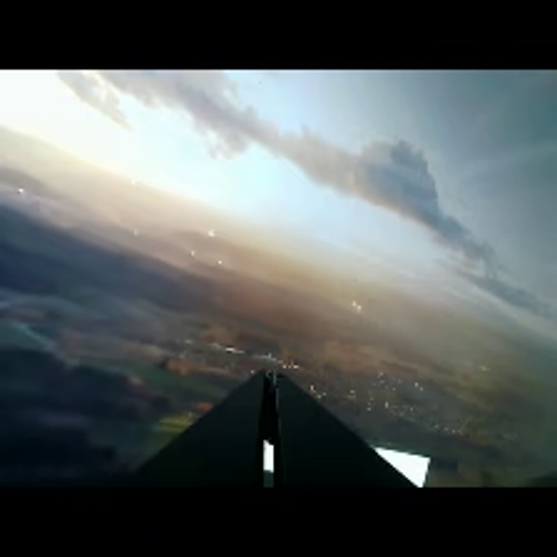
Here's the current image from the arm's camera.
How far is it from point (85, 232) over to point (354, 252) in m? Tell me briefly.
approx 0.250 m

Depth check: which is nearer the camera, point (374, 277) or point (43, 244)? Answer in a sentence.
Point (43, 244) sits closer.

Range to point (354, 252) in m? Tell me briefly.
Around 0.558 m.

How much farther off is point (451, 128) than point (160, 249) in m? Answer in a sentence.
Point (451, 128) sits 0.153 m further back.

